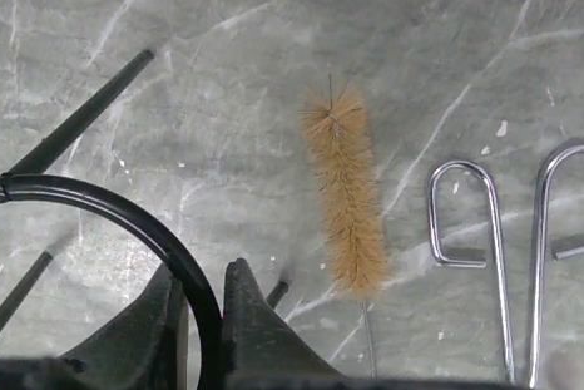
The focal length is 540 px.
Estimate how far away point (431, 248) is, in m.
0.24
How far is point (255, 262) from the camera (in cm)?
25.0
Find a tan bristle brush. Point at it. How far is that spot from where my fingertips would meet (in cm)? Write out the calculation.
Where the fingertips would meet: pixel (213, 266), depth ~ 14.9 cm
Tan bristle brush: pixel (335, 117), depth ~ 20.7 cm
Forward = object depth - fingertip depth = 20.7 - 14.9 = 5.8 cm
Right of the fingertips ~ 4.4 cm
Down from the fingertips ~ -5.0 cm
Total distance = sqrt(forward**2 + right**2 + down**2) = sqrt(5.8**2 + 4.4**2 + (-5.0)**2) = 8.8 cm
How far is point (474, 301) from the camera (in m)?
0.25
